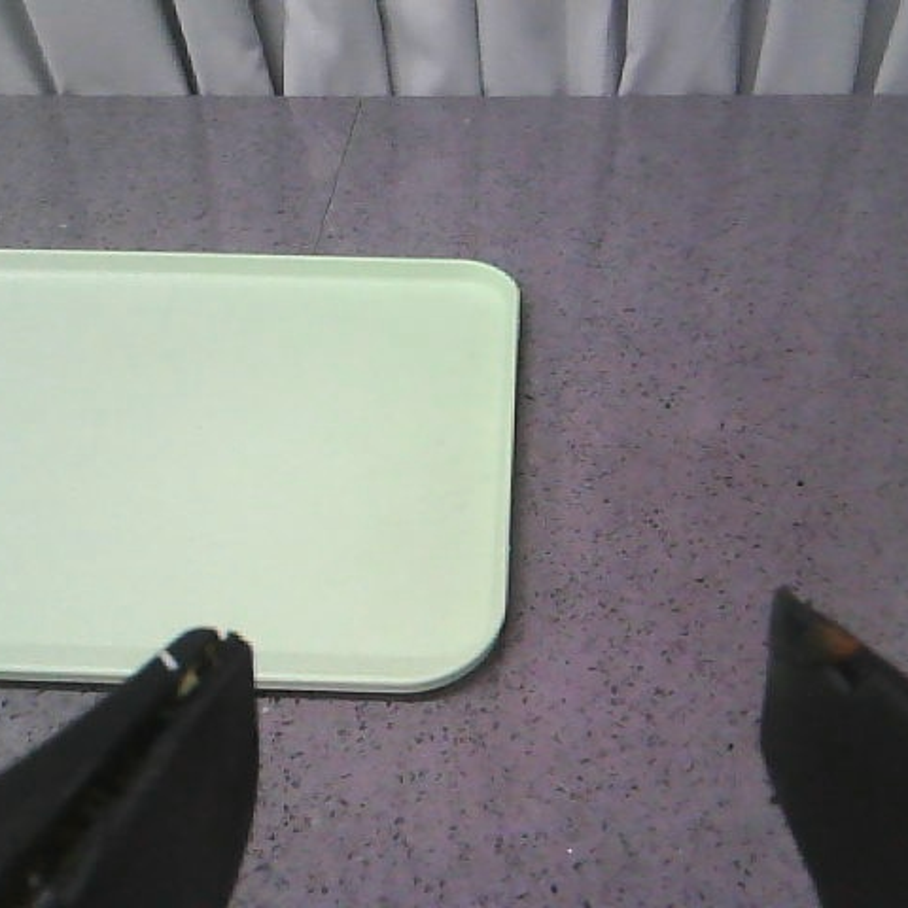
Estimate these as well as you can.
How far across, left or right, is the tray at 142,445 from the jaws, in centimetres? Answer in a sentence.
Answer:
The TCP must translate sideways to align with the tray at 142,445, by 15.3 centimetres left.
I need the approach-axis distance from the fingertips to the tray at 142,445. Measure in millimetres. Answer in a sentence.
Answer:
The approach-axis offset between the TCP and the tray at 142,445 is 279 millimetres.
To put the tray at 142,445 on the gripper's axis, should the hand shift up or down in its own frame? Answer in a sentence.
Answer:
In the tool frame, the vertical direction toward the tray at 142,445 is down.
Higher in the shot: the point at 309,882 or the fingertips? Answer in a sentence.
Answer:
In the shot, the fingertips appear higher than the point at 309,882.
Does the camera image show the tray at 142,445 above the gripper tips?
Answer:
Yes.
